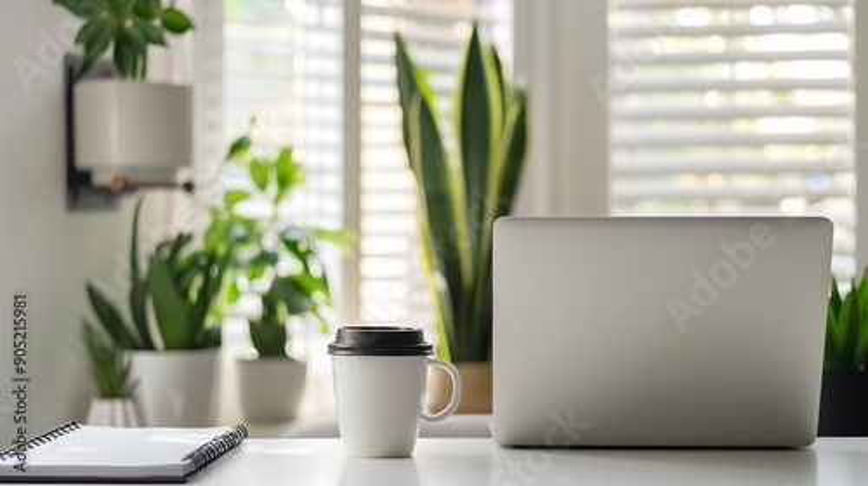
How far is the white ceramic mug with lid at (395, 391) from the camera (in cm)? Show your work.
Edges: (334, 390), (461, 390)
Actual size ≈ 13.7 cm
Apparent size = 461 - 334 = 127 px
Focal length ≈ 1370 px
Distance = focal length * actual size / apparent size = 1370 * 13.7 / 127 = 147.8 cm
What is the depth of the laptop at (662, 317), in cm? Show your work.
Edges: (493, 332), (824, 332)
Actual size ≈ 36.6 cm
Apparent size = 824 - 493 = 331 px
Distance = focal length * actual size / apparent size = 1370 * 36.6 / 331 = 151.5 cm
